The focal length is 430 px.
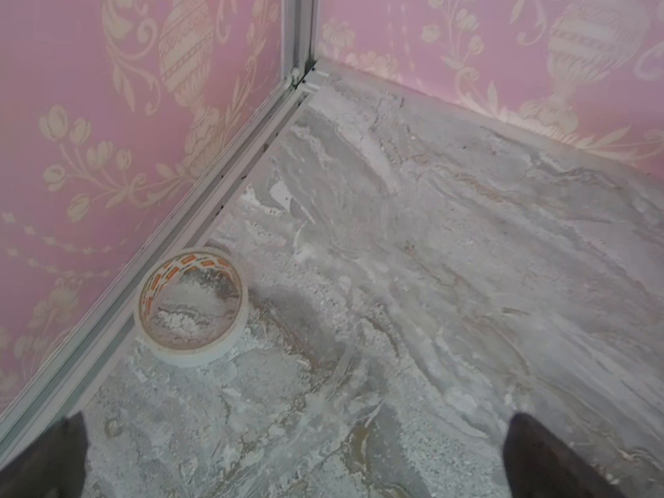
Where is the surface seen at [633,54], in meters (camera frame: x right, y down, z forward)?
(0.299, -0.184, 0.439)

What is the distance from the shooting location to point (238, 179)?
446mm

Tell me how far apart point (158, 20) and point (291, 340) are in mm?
268

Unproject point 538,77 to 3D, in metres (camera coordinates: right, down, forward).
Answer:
(0.232, -0.184, 0.493)

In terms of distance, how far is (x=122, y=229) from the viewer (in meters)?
0.40

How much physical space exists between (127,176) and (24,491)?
0.34m

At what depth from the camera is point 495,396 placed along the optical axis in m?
0.36

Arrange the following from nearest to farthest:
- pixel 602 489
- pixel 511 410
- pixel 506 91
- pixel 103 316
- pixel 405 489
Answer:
pixel 602 489 < pixel 405 489 < pixel 511 410 < pixel 103 316 < pixel 506 91

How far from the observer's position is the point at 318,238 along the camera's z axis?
417 mm

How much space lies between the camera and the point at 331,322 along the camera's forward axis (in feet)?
1.23

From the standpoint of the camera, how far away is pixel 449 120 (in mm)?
520

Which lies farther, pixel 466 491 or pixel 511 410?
pixel 511 410

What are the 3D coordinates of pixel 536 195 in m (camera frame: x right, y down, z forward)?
(0.212, -0.055, 0.471)

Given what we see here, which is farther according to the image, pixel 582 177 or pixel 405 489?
pixel 582 177

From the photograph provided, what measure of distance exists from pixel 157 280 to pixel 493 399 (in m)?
0.28

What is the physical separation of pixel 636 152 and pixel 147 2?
535 mm

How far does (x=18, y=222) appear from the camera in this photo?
0.28m

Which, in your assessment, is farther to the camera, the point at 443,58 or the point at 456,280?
the point at 443,58

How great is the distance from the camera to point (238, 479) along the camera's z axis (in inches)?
12.26

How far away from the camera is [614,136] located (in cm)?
50.8

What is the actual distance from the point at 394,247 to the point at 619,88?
29.4 centimetres

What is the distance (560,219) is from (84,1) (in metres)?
0.46

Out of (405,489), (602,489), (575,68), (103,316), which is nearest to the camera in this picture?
(602,489)
